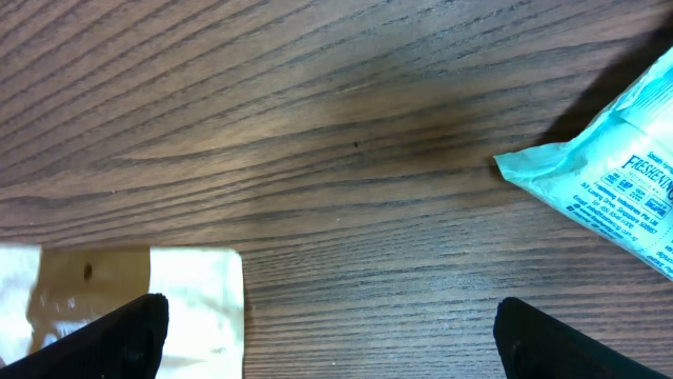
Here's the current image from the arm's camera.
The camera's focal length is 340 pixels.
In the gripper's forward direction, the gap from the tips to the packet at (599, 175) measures 1.3 centimeters.
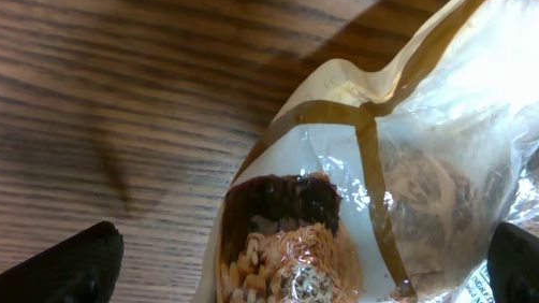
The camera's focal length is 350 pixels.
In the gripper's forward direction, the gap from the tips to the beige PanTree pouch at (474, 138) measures 1.0 centimeters.
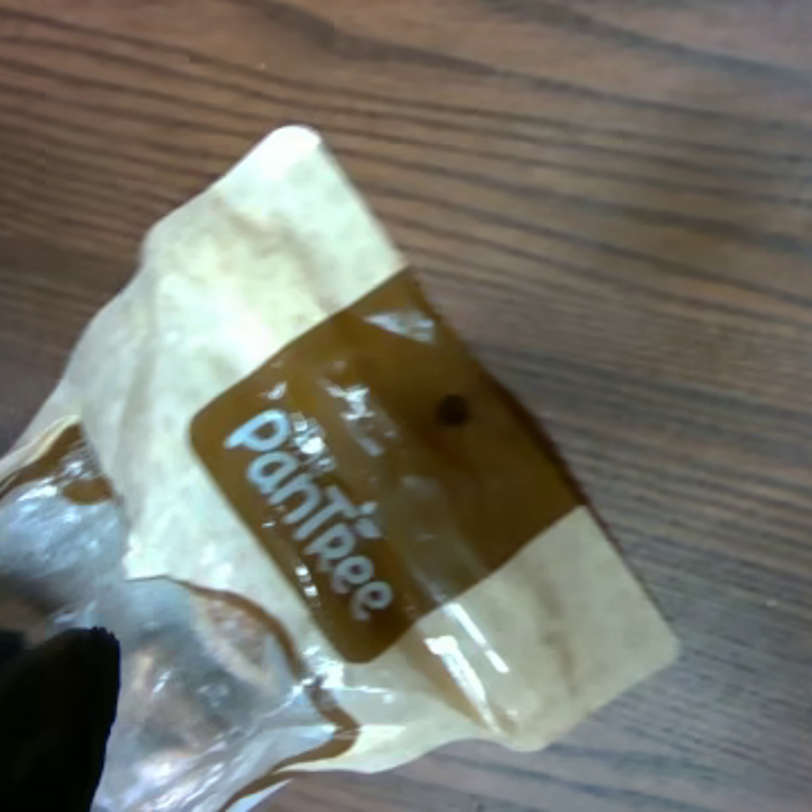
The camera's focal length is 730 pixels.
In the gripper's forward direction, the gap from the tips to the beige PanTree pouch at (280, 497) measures 8.0 centimeters.
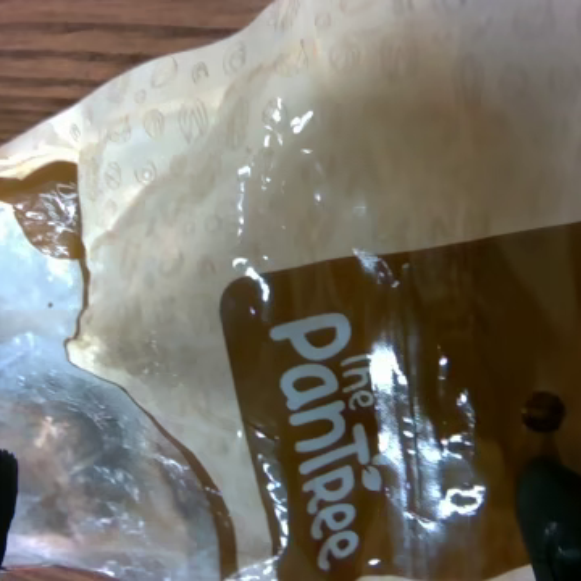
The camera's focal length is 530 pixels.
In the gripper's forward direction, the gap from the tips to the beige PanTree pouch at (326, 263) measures 1.3 centimeters.
